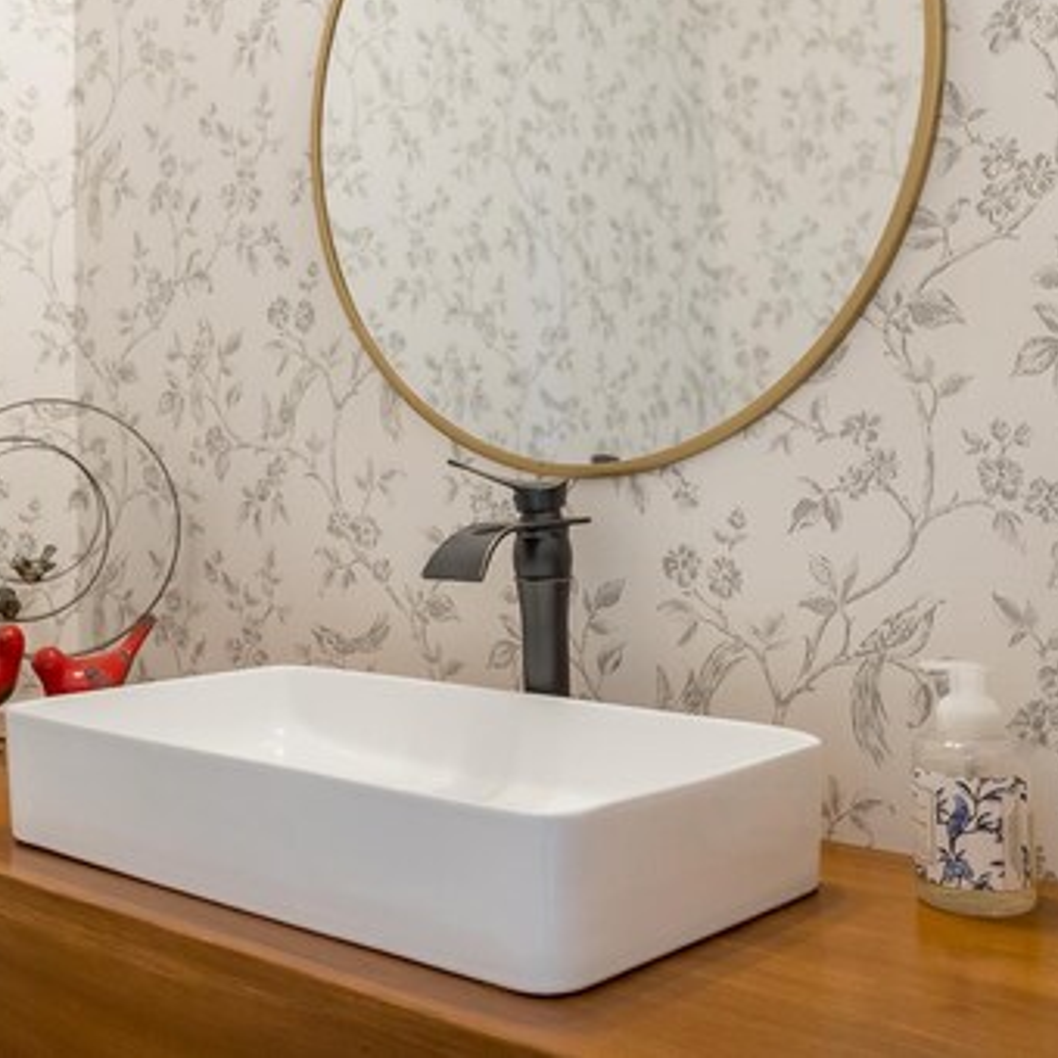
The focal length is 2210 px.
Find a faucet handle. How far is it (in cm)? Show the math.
Position in the image: (521, 490)
Opposite edges: (446, 462), (564, 502)
Span in pixels = √((564 - 446)² + (502 - 462)²) = 125 px
Real span ≈ 9.4 cm
Depth = focal length × real span / span in pixels = 2210 × 9.4 / 125 = 166.2 cm
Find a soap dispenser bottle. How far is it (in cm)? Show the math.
Position in the image: (972, 804)
Opposite edges: (956, 661), (984, 916)
Span in pixels = √((984 - 956)² + (916 - 661)²) = 257 px
Real span ≈ 16.8 cm
Depth = focal length × real span / span in pixels = 2210 × 16.8 / 257 = 144.5 cm
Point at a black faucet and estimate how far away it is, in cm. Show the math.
Position in the image: (527, 574)
Opposite edges: (496, 477), (558, 695)
Span in pixels = √((558 - 496)² + (695 - 477)²) = 227 px
Real span ≈ 17.0 cm
Depth = focal length × real span / span in pixels = 2210 × 17.0 / 227 = 165.5 cm
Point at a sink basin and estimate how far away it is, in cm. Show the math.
Position in the image: (430, 816)
Opposite edges: (14, 773), (816, 854)
Span in pixels = √((816 - 14)² + (854 - 773)²) = 806 px
Real span ≈ 52.7 cm
Depth = focal length × real span / span in pixels = 2210 × 52.7 / 806 = 144.5 cm
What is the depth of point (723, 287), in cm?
166.1
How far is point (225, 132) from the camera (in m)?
2.069
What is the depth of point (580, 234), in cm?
175.6
